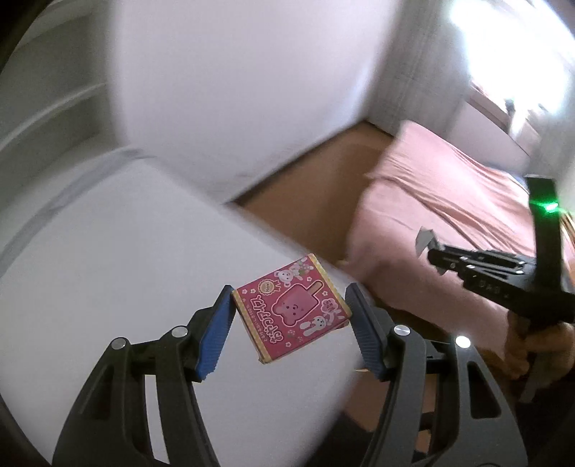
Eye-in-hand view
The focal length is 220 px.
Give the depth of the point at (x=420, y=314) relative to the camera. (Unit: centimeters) 59.4 cm
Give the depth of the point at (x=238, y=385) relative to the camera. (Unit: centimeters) 10.3 cm
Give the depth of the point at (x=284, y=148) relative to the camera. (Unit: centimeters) 114.4 cm
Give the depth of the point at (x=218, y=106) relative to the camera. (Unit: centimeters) 59.4 cm
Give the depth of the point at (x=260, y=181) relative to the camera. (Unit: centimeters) 112.7 cm
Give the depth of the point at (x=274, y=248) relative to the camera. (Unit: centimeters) 17.1 cm
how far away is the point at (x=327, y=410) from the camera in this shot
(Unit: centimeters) 10.1 cm
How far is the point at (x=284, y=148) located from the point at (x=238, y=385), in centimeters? 117.8 cm
